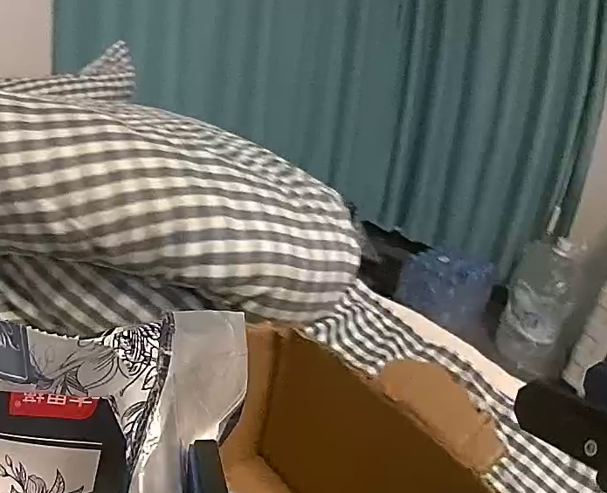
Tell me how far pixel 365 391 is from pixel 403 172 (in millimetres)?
2253

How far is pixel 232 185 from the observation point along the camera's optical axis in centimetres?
43.8

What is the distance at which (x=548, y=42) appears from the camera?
190.0 centimetres

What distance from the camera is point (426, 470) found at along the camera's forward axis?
327 millimetres

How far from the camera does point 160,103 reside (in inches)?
62.13

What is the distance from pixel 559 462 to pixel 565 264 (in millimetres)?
1407

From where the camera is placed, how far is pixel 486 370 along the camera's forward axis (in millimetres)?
637

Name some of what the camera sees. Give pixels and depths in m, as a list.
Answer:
- blue-and-white floral foil bag (2,448): 0.110 m
- open cardboard box (395,474): 0.349 m

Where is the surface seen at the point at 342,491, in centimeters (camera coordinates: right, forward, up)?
(3.8, 39.0, -18.7)

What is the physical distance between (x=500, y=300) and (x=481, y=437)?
81.26 inches

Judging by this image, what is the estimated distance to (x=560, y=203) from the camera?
1.98 meters

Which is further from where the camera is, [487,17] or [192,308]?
[487,17]

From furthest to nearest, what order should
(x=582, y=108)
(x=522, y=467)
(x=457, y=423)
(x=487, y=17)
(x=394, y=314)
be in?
(x=487, y=17)
(x=582, y=108)
(x=394, y=314)
(x=522, y=467)
(x=457, y=423)

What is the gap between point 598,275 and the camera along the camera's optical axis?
5.981 ft

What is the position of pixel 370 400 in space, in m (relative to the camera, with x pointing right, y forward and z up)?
(0.049, 0.361, -0.103)

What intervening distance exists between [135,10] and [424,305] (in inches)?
52.66

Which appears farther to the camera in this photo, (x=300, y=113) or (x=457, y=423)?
(x=300, y=113)

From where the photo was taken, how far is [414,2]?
7.228 ft
